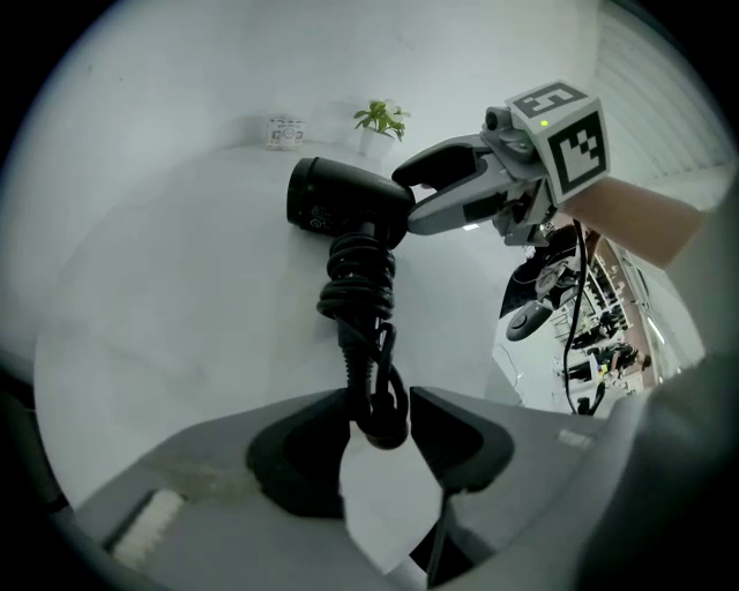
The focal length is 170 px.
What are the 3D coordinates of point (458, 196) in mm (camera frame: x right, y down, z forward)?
(62, -75, 109)

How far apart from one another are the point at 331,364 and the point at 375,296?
68 millimetres

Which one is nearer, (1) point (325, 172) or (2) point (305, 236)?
(1) point (325, 172)

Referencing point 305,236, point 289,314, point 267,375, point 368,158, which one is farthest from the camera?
point 368,158

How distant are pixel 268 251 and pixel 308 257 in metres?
0.040

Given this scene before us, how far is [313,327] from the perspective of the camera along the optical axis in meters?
0.136

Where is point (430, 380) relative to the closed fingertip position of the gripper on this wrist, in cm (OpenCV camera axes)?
(4.6, 2.5, 4.4)

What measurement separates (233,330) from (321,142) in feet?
1.485

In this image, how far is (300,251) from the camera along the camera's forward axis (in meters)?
0.165

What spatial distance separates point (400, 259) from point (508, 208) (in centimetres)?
13.0

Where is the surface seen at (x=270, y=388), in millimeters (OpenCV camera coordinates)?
(-71, 62, 102)

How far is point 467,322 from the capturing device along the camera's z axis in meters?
0.205

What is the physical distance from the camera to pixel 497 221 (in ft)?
0.487

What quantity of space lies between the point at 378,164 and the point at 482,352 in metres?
0.436

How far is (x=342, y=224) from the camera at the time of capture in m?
0.130

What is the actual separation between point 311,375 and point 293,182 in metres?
0.153

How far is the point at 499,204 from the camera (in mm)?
107

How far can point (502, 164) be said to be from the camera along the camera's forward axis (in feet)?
0.319

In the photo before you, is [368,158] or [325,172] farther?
[368,158]

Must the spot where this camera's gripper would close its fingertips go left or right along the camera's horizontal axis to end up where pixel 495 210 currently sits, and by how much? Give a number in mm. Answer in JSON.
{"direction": "right", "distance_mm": 87}

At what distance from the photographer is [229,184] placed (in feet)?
0.553

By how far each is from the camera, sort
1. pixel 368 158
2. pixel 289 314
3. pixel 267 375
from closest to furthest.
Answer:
pixel 267 375 → pixel 289 314 → pixel 368 158

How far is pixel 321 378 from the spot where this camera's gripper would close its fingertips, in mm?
48

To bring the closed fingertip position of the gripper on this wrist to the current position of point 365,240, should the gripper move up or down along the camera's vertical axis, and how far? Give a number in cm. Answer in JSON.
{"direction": "up", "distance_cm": 9.1}

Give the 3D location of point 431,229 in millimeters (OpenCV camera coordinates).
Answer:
(47, -57, 132)

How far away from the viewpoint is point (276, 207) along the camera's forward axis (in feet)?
0.593

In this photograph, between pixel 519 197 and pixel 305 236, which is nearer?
pixel 519 197
